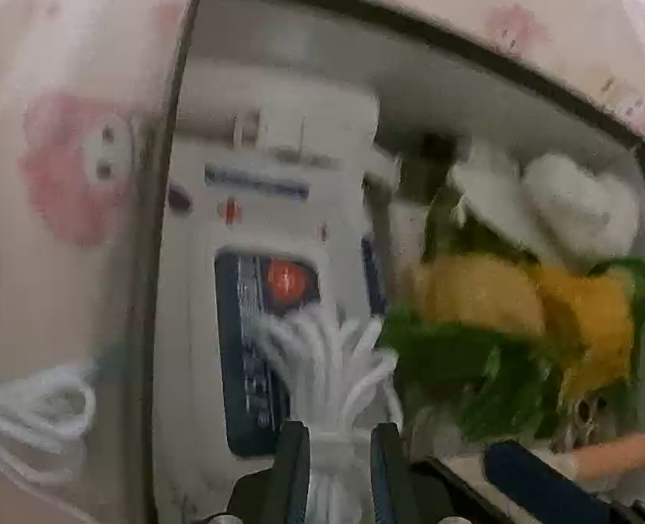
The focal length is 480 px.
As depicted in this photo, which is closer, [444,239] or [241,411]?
[241,411]

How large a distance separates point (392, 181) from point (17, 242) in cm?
18.5

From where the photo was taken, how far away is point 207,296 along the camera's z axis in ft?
0.53

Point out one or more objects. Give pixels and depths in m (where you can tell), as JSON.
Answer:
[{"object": "open box", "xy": [183, 67]}, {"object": "dark blue label", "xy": [272, 292], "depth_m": 0.176}]

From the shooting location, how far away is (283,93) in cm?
20.9

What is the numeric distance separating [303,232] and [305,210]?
0.01m

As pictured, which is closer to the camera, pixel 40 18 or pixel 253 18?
pixel 253 18

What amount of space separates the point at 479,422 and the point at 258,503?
135 millimetres

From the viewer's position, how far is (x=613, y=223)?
235 millimetres

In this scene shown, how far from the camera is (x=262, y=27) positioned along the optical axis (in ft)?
0.63

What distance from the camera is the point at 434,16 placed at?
14.64 inches

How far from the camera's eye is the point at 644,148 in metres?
0.27

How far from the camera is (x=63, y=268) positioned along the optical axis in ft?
0.62

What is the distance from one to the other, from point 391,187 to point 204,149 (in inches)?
3.91

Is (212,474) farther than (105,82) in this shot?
No

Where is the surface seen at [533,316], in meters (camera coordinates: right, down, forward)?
(0.089, 0.021, 0.185)

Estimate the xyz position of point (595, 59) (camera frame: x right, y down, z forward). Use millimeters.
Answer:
(253, -200, 367)

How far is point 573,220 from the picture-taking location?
23.4 cm
